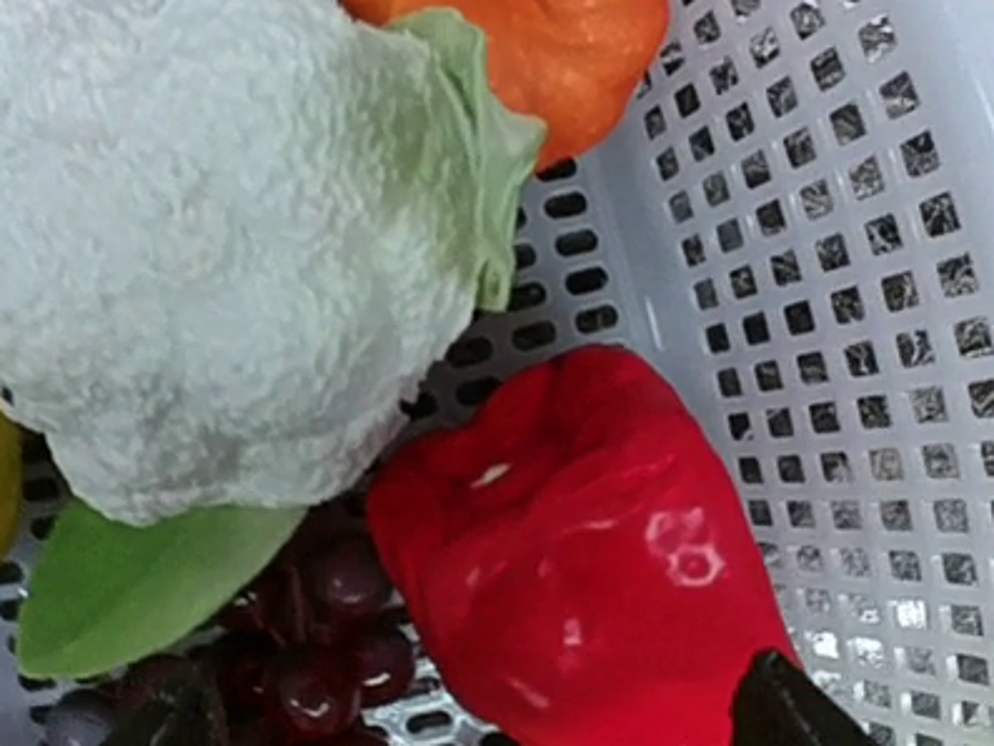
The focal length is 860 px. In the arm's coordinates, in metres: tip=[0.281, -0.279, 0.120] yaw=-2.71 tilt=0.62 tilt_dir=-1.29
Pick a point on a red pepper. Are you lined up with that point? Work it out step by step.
Red pepper: at (564, 539)
Spot straight below the gripper: (456, 630)
Offset right in the image ≈ 0.017 m
Offset up in the image ≈ 0.015 m
Image right, in the arm's axes = (cos(yaw), sin(yaw)) = (cos(-2.71), sin(-2.71)) = (-0.908, -0.418)
Image up, in the arm's axes = (-sin(yaw), cos(yaw)) = (0.418, -0.908)
Move = offset right * image right + offset up * image up = 0.017 * (-0.908, -0.418) + 0.015 * (0.418, -0.908) = (-0.009, -0.021) m
Target = tip + move = (0.281, -0.279) + (-0.009, -0.021) = (0.272, -0.300) m
Length of the move = sqrt((-0.009)^2 + (-0.021)^2) = 0.023 m
Lined up (within 0.02 m)? 0.023 >= 0.02, so no
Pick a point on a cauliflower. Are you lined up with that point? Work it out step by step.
Cauliflower: at (224, 201)
Spot straight below the gripper: (456, 630)
Offset right in the image ≈ -0.031 m
Offset up in the image ≈ 0.063 m
Image right, in the arm's axes = (cos(yaw), sin(yaw)) = (cos(-2.71), sin(-2.71)) = (-0.908, -0.418)
Image up, in the arm's axes = (-sin(yaw), cos(yaw)) = (0.418, -0.908)
Move = offset right * image right + offset up * image up = -0.031 * (-0.908, -0.418) + 0.063 * (0.418, -0.908) = (0.054, -0.044) m
Target = tip + move = (0.281, -0.279) + (0.054, -0.044) = (0.335, -0.323) m
Length of the move = sqrt(0.054^2 + (-0.044)^2) = 0.070 m
Lined up (within 0.02 m)? 0.070 >= 0.02, so no
